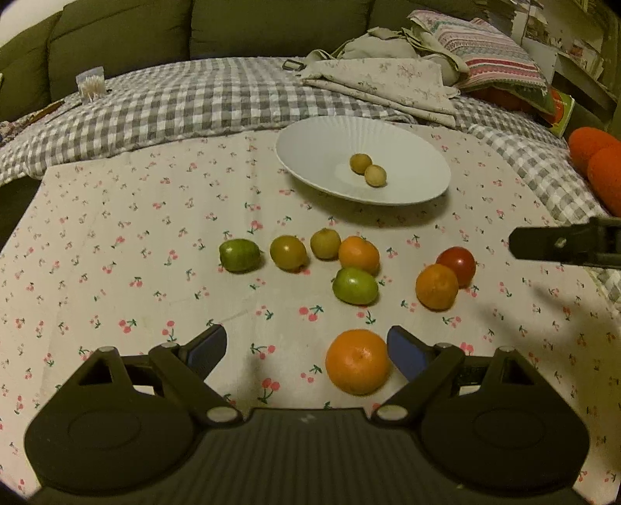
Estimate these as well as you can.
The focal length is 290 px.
Estimate how far the large orange at 357,361 lies from the grey checked blanket at 186,104 in the physical scene. In inches, please. Use a full sentence.
A string stretched from the grey checked blanket at 186,104 to the large orange at 357,361 would measure 17.9 inches.
For my depth test, please say which of the grey checked blanket at 186,104 and the large orange at 357,361 is the farther object. Use a full sentence.
Of the two, the grey checked blanket at 186,104 and the large orange at 357,361, the farther is the grey checked blanket.
Which one is less deep in the scene, the white ribbed plate at 310,152 or the striped pillow at 484,54? Use a full sentence.
In the comparison between the white ribbed plate at 310,152 and the striped pillow at 484,54, the closer to the camera is the white ribbed plate.
What is the true 3D distance from the striped pillow at 484,54 to the white ribbed plate at 310,152? In inches, please. Use a full sentence.
Going straight from the striped pillow at 484,54 to the white ribbed plate at 310,152 covers 23.4 inches.
